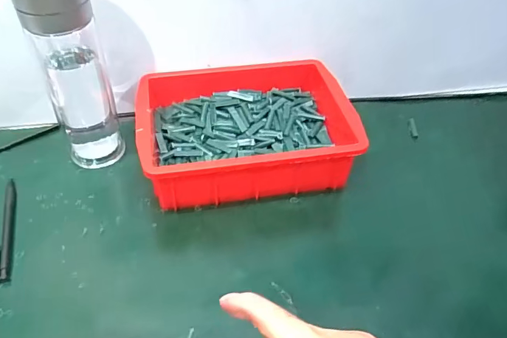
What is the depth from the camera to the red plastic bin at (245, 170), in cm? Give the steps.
Opposite edges: (135, 148), (361, 118)
Actual size across the line of sight: about 28.6 cm
Size in the image = sqrt((361 - 135)^2 + (148 - 118)^2) = 228 px
Focal length: about 410 px
Distance from the camera = focal length * actual size / size in the image = 410 * 28.6 / 228 = 51.4 cm
